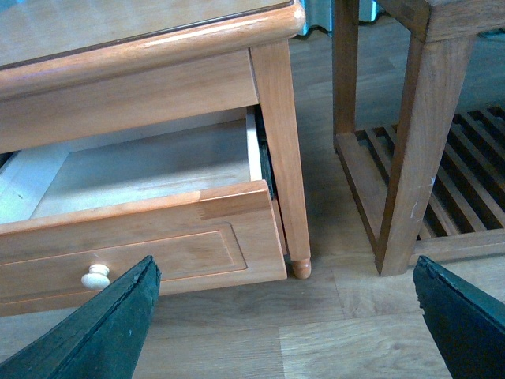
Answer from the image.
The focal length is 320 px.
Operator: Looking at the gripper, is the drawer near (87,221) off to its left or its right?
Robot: Left
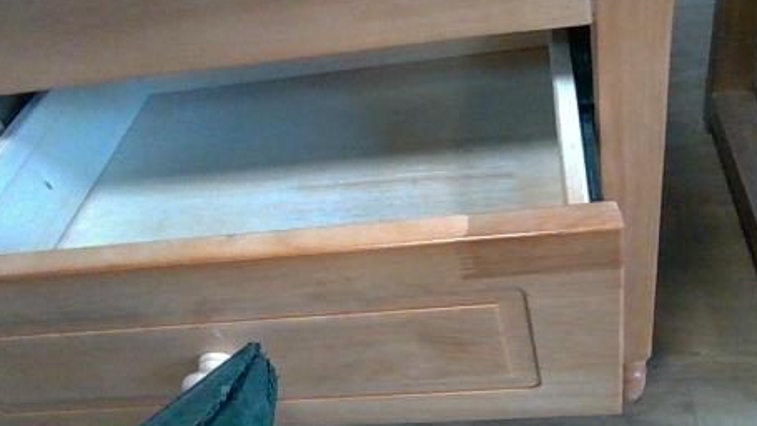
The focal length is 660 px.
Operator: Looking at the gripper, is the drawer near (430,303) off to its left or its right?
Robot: Left
